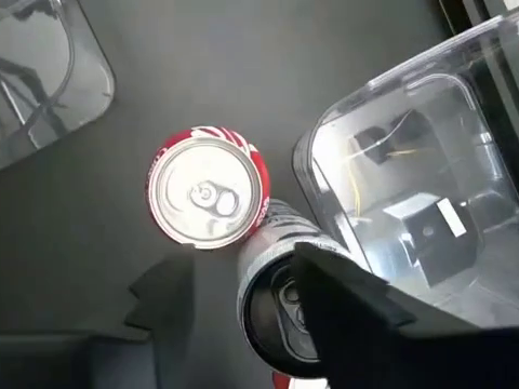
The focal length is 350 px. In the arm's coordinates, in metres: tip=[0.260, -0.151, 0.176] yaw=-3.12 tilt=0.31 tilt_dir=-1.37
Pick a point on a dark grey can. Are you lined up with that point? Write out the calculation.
Dark grey can: at (268, 303)
Going straight down, the gripper lands at: (239, 227)
Offset right in the picture ≈ 0.011 m
Offset up in the picture ≈ -0.025 m
Picture right, in the arm's axes = (cos(yaw), sin(yaw)) = (cos(-3.12), sin(-3.12)) = (-1.000, -0.022)
Picture up, in the arm's axes = (-sin(yaw), cos(yaw)) = (0.022, -1.000)
Move = offset right · picture right + offset up · picture up = 0.011 · (-1.000, -0.022) + (-0.025) · (0.022, -1.000) = (-0.012, 0.025) m
New position = tip + move = (0.260, -0.151) + (-0.012, 0.025) = (0.248, -0.126) m
Length of the move = √((-0.012)² + 0.025²) = 0.028 m
Lined up (within 0.02 m)? 0.028 ≥ 0.02, so no
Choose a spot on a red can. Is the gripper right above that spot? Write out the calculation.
Red can: at (209, 200)
Going straight down, the gripper lands at: (239, 227)
Offset right in the picture ≈ -0.015 m
Offset up in the picture ≈ 0.013 m
Picture right, in the arm's axes = (cos(yaw), sin(yaw)) = (cos(-3.12), sin(-3.12)) = (-1.000, -0.022)
Picture up, in the arm's axes = (-sin(yaw), cos(yaw)) = (0.022, -1.000)
Move = offset right · picture right + offset up · picture up = -0.015 · (-1.000, -0.022) + 0.013 · (0.022, -1.000) = (0.015, -0.013) m
New position = tip + move = (0.260, -0.151) + (0.015, -0.013) = (0.275, -0.164) m
Length of the move = √(0.015² + (-0.013)²) = 0.01985 m
Lined up (within 0.02 m)? 0.01985 < 0.02, so yes
